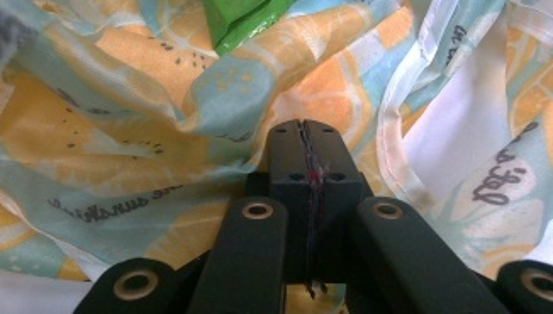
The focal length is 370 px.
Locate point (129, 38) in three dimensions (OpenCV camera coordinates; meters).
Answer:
(-0.039, -0.031, 0.094)

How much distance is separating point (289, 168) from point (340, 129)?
0.02 metres

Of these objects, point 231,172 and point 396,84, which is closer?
point 231,172

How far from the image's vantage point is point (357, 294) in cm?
7.4

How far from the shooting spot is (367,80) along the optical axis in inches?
4.29

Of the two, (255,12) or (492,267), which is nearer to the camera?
(492,267)

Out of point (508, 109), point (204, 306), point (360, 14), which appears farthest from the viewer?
point (508, 109)

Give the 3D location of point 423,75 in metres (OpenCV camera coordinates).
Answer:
(0.048, -0.027, 0.119)

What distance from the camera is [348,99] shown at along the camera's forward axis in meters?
0.10

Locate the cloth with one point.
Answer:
(117, 107)

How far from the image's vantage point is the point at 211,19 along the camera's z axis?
14.0 cm

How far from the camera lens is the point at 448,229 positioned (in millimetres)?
90

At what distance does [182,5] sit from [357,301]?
0.413ft

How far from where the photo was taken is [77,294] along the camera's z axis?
9.8cm

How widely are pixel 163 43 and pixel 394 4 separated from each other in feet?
0.24

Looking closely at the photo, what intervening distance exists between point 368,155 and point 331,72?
0.03m

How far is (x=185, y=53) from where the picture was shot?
97 millimetres

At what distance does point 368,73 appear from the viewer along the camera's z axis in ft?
0.36
